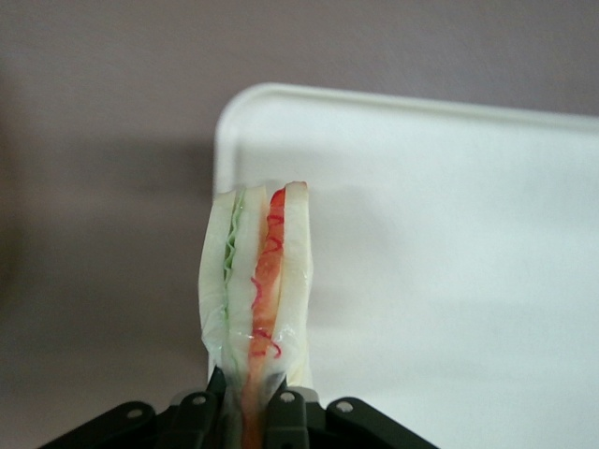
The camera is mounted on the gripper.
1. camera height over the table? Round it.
23 centimeters
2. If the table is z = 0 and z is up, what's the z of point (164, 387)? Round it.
0 centimeters
